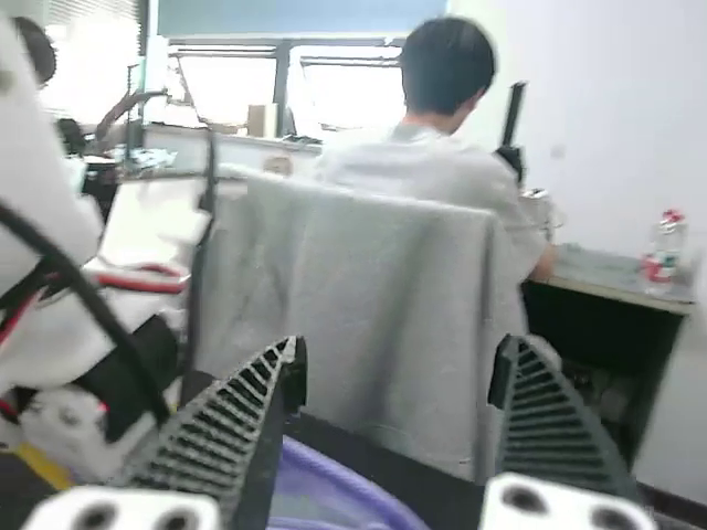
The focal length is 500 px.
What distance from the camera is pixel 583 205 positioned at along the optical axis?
5.429ft

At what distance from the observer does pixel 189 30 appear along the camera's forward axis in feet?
8.38

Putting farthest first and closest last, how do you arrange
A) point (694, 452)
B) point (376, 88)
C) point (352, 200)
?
point (376, 88) → point (694, 452) → point (352, 200)

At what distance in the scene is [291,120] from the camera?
2337 mm

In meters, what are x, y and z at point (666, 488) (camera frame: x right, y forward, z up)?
(0.925, 1.444, -0.664)

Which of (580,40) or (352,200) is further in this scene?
(580,40)

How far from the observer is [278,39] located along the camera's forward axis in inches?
90.25

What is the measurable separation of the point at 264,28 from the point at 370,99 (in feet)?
2.07

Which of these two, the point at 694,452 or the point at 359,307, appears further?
the point at 694,452

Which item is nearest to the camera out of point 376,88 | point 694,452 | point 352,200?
point 352,200

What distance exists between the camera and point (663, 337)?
1296 millimetres

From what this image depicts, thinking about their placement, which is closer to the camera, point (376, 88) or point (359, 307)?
point (359, 307)

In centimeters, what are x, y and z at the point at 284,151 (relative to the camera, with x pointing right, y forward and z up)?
(-26.5, 208.7, 45.2)

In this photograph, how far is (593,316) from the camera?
131.5 centimetres

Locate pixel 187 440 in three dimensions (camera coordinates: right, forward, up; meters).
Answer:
(-0.029, 0.089, -0.032)

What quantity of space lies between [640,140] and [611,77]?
8.69 inches

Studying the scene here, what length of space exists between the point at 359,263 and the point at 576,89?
1400mm

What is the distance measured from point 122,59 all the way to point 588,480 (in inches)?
123.62

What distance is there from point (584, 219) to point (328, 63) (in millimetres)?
1286

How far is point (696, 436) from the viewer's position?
1.40 meters

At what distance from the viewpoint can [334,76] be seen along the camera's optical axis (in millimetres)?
2242

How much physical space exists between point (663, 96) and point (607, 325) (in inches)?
29.24

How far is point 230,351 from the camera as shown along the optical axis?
664 mm
